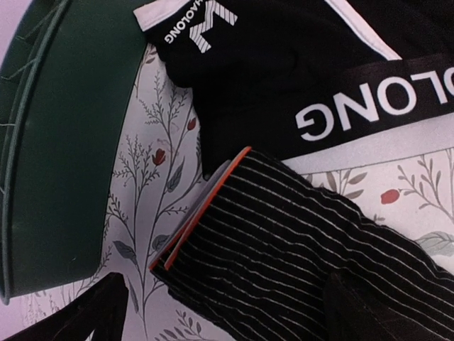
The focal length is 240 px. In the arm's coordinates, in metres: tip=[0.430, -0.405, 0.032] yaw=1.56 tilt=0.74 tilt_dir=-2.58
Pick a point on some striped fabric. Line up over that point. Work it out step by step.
Striped fabric: pixel (252, 268)
Where the gripper would land: (229, 287)
Offset right in the image ≈ 0.009 m
Offset up in the image ≈ 0.009 m
Image right, in the arm's axes = (cos(yaw), sin(yaw)) = (cos(1.56), sin(1.56)) = (0.011, 1.000)
Image up, in the arm's axes = (-sin(yaw), cos(yaw)) = (-1.000, 0.011)
Move = offset right · image right + offset up · image up = 0.009 · (0.011, 1.000) + 0.009 · (-1.000, 0.011) = (-0.009, 0.009) m
Target = tip + move = (0.430, -0.405) + (-0.009, 0.009) = (0.421, -0.396) m
Length of the move = √((-0.009)² + 0.009²) = 0.013 m
Already lined up (within 0.02 m)? 0.013 < 0.02, so yes
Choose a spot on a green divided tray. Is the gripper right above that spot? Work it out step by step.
Green divided tray: pixel (68, 71)
Where the gripper would land: (229, 287)
Offset right in the image ≈ -0.087 m
Offset up in the image ≈ 0.113 m
Image right, in the arm's axes = (cos(yaw), sin(yaw)) = (cos(1.56), sin(1.56)) = (0.011, 1.000)
Image up, in the arm's axes = (-sin(yaw), cos(yaw)) = (-1.000, 0.011)
Move = offset right · image right + offset up · image up = -0.087 · (0.011, 1.000) + 0.113 · (-1.000, 0.011) = (-0.114, -0.086) m
Target = tip + move = (0.430, -0.405) + (-0.114, -0.086) = (0.316, -0.491) m
Length of the move = √((-0.114)² + (-0.086)²) = 0.143 m
Lined up (within 0.02 m)? 0.143 ≥ 0.02, so no
